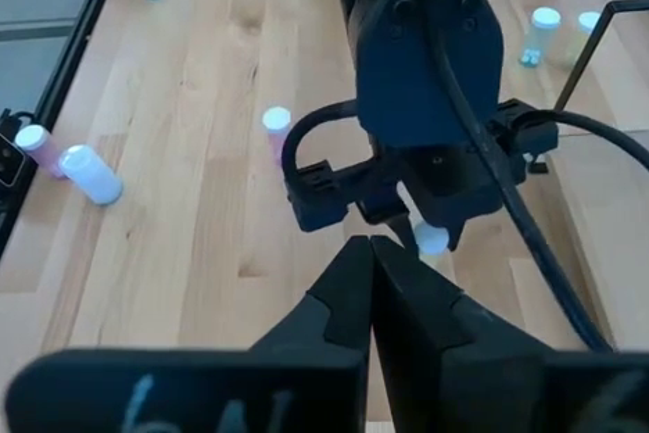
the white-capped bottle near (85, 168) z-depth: 412 millimetres
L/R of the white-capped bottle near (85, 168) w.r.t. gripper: left
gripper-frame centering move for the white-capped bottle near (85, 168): left by 228 millimetres; down by 78 millimetres
